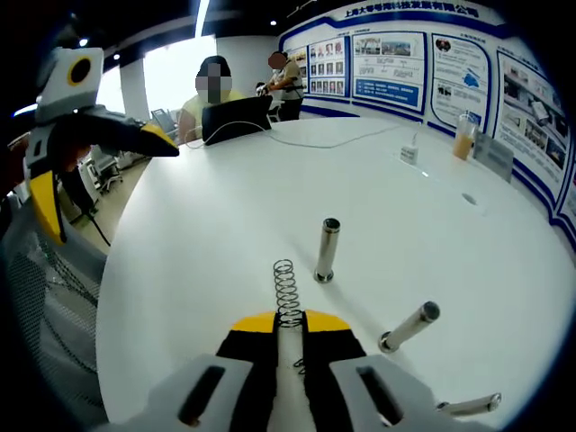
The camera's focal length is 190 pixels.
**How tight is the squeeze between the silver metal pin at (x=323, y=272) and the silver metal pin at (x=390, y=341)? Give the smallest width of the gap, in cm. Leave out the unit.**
6.3

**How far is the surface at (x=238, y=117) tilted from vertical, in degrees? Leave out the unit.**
13

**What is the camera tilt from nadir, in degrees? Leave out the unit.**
52

